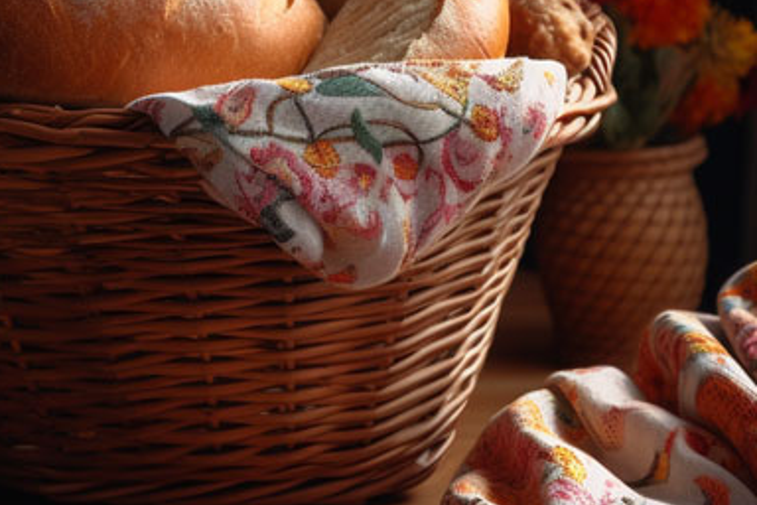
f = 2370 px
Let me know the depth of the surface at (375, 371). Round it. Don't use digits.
One hundred thirty-five centimetres
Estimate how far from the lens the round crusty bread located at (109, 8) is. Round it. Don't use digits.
One hundred thirty-one centimetres
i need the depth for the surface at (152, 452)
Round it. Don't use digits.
One hundred thirty-five centimetres
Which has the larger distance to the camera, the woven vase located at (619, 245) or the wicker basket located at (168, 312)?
The woven vase
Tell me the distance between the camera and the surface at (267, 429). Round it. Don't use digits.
One hundred thirty-four centimetres
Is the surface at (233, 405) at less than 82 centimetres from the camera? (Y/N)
N
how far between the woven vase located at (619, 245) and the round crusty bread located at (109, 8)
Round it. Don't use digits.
Forty-eight centimetres
